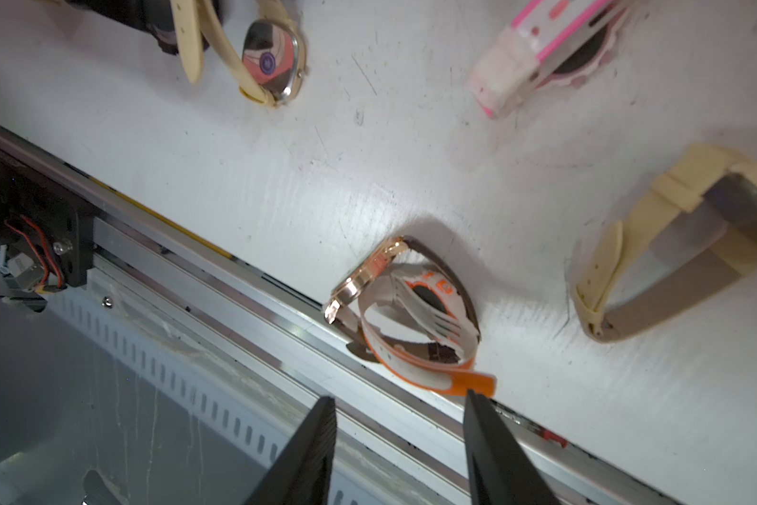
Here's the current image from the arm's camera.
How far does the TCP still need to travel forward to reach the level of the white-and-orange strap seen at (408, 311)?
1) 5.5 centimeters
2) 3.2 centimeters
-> 1
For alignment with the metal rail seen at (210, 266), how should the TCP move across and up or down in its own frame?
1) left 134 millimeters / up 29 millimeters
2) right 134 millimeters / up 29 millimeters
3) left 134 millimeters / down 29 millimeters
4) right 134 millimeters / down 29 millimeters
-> 3
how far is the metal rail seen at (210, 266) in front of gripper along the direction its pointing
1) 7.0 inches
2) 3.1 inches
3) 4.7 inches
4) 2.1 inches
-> 3
